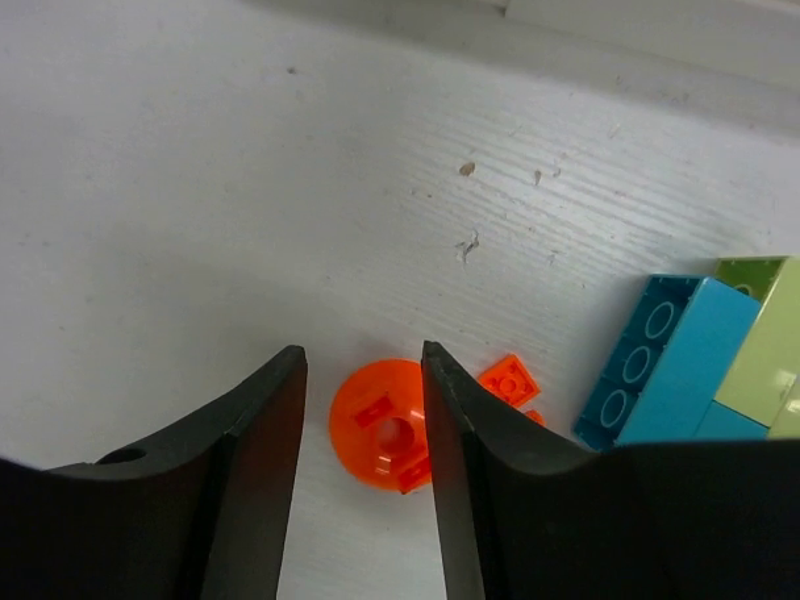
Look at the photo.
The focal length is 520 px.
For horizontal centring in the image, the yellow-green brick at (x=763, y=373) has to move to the left.
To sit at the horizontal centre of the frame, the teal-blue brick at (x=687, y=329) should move left.
